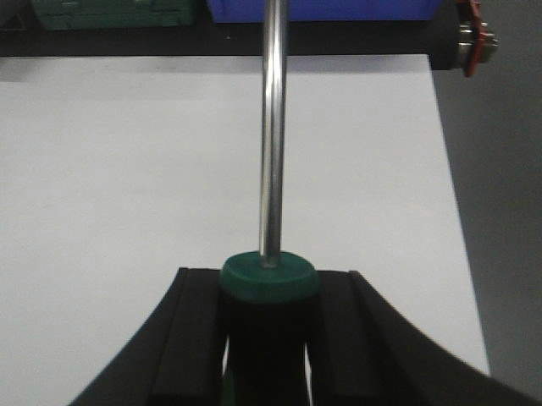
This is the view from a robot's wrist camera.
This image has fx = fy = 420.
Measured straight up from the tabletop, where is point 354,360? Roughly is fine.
38 cm
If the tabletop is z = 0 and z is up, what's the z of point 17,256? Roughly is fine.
0 cm
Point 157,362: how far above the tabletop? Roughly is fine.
38 cm
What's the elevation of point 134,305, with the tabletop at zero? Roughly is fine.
0 cm
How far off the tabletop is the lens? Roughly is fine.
46 cm
